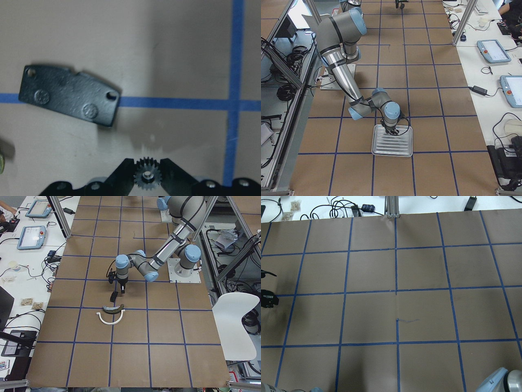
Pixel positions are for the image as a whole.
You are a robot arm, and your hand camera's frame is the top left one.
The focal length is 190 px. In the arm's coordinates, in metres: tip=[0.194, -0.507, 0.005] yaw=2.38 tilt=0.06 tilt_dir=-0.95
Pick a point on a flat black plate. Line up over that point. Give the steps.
Flat black plate: at (69, 96)
Where the gripper would land: (146, 155)
Gap right in the picture ≈ -0.067 m
Gap up in the picture ≈ 0.060 m
Picture right, in the arm's axes = (cos(yaw), sin(yaw)) = (cos(2.38), sin(2.38)) = (-0.724, 0.690)
Picture up, in the arm's axes = (-sin(yaw), cos(yaw)) = (-0.690, -0.724)
Move = gap right × picture right + gap up × picture up = -0.067 × (-0.724, 0.690) + 0.060 × (-0.690, -0.724) = (0.007, -0.090) m
Goal = tip + move = (0.194, -0.507) + (0.007, -0.090) = (0.201, -0.597) m
Distance to move = √(0.007² + (-0.090)²) = 0.090 m
Lined up before moving (within 0.02 m)? 0.090 ≥ 0.02, so no
